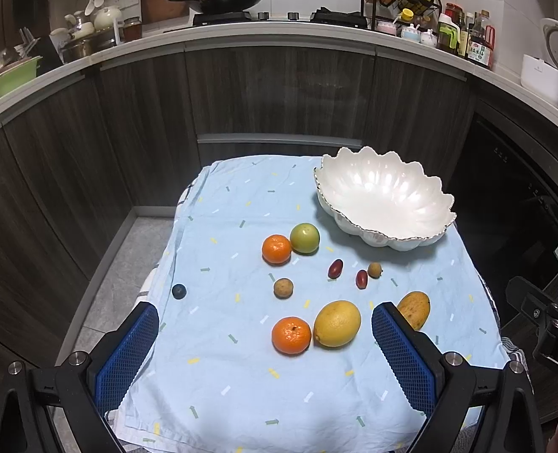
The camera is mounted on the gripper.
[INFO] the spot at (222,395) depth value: 9.8 inches.
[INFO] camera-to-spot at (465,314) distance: 12.6 inches.
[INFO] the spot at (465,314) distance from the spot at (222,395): 14.7 inches.
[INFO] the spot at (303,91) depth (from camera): 28.8 inches.
